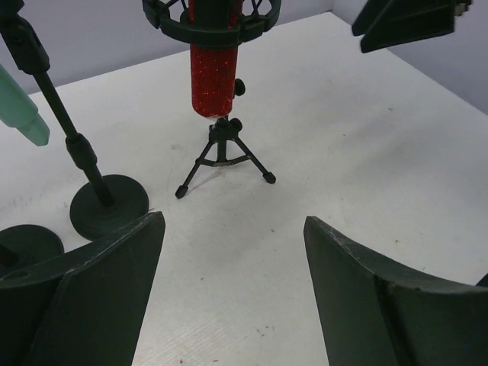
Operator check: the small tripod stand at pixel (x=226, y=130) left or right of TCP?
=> Left
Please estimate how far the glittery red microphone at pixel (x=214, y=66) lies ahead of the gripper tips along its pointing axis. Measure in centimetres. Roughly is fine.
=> Approximately 14 cm
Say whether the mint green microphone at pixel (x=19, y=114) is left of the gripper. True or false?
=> True
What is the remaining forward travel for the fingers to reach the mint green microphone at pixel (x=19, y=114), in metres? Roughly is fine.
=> Approximately 0.14 m
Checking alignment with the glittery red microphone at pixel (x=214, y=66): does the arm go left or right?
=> Left
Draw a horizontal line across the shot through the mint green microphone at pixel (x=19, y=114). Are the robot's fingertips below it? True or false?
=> True
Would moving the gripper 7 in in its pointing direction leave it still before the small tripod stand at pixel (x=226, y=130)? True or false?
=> True
